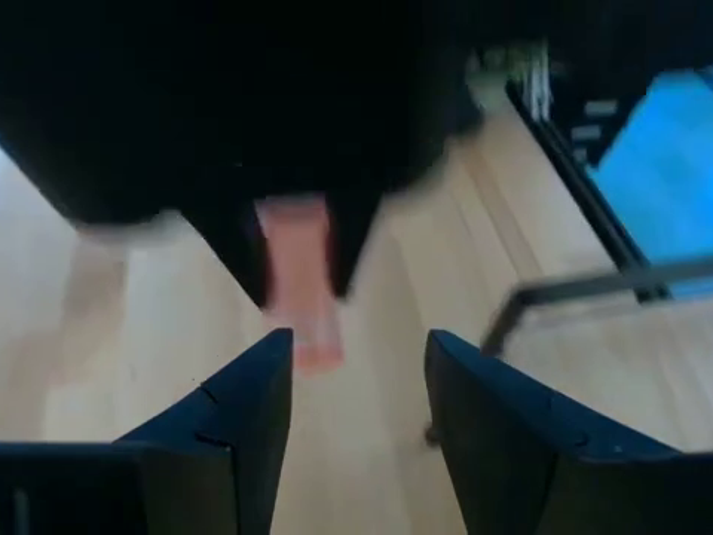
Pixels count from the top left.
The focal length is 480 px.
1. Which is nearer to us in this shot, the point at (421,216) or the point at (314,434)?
point at (314,434)
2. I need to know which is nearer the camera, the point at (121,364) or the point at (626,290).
point at (626,290)
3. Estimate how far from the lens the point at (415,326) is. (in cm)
38.8
